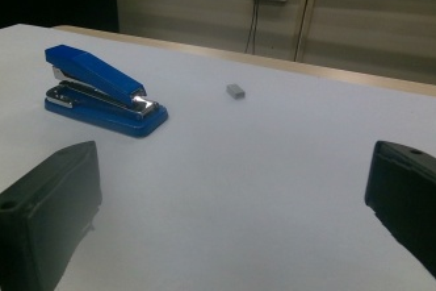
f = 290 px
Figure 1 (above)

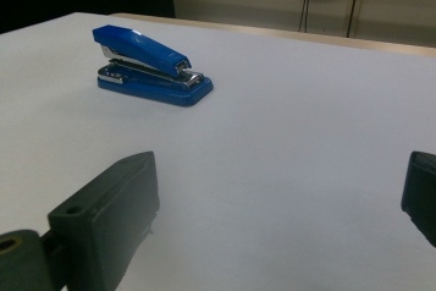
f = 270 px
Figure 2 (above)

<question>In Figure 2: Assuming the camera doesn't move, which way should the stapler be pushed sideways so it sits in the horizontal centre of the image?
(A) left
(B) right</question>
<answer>(B) right</answer>
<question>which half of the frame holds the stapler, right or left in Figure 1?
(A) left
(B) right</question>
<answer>(A) left</answer>
